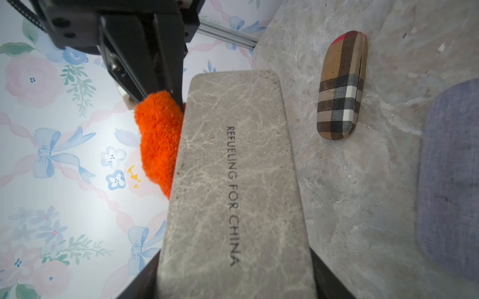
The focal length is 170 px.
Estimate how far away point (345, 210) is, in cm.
27.5
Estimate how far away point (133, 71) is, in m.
0.111
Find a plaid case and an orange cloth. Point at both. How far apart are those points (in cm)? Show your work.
Plaid case: pixel (343, 74), depth ~ 26.4 cm
Orange cloth: pixel (158, 115), depth ~ 10.7 cm
Gap in the image plane ~ 23.7 cm
Depth gap = 26.4 - 10.7 = 15.7 cm
Distance = sqrt(gap in the image plane**2 + depth gap**2) = sqrt(23.7**2 + 15.7**2) = 28.4 cm
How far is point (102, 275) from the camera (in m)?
0.514
